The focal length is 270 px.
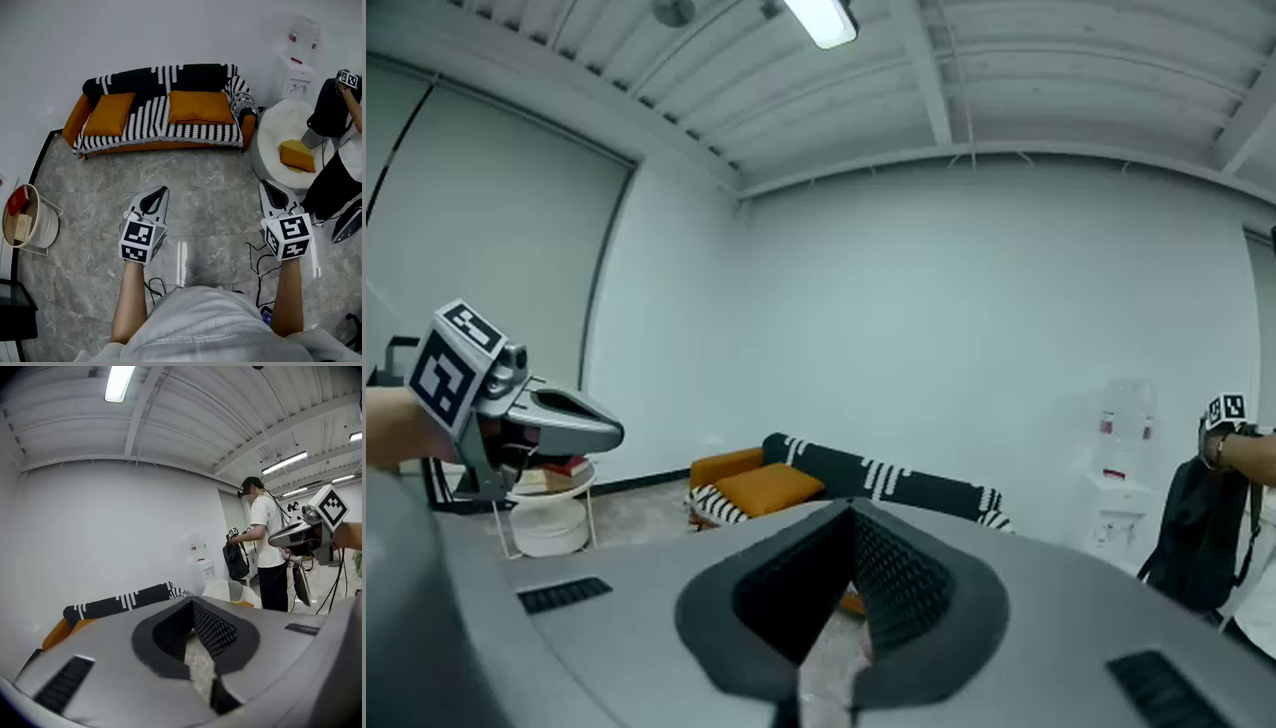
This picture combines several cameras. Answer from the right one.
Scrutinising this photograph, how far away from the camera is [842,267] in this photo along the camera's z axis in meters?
1.84

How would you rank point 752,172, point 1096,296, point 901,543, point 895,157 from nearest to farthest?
point 901,543, point 1096,296, point 895,157, point 752,172

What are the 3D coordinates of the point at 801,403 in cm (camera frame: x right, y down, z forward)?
(-14.0, 27.1, 188.9)

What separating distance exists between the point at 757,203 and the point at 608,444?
279.9cm

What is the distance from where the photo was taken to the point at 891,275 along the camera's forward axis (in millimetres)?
1637

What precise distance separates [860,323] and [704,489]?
1367mm

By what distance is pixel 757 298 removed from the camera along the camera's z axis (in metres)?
2.24

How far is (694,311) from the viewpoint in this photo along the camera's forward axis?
2238 millimetres

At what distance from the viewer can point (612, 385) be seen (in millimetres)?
1738

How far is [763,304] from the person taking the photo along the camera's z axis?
86.53 inches

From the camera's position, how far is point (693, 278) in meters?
2.19

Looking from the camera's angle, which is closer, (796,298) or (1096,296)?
(1096,296)

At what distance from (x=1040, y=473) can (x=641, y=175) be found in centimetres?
327.9

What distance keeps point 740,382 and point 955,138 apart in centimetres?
238.1

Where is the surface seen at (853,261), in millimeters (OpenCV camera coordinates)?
(216, -704, 1794)

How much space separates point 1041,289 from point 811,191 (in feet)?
6.24

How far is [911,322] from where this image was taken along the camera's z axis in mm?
1538

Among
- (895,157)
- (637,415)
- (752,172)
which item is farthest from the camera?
(752,172)

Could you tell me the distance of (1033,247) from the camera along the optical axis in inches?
46.72

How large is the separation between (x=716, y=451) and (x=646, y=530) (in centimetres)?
95.7

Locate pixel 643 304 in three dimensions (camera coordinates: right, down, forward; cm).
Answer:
(-135.5, -45.5, 189.4)

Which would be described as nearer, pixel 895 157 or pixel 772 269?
pixel 895 157
